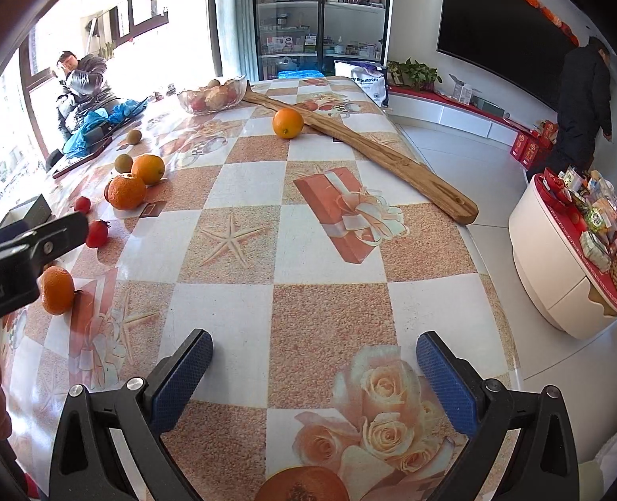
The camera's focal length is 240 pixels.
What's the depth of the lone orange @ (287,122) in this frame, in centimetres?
23.1 centimetres

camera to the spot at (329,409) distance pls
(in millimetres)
90 millimetres

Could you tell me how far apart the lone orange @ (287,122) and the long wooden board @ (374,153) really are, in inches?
3.8 inches

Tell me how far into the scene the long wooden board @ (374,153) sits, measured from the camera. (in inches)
8.0 inches

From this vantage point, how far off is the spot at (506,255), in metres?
0.874 metres

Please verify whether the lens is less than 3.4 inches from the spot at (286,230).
no

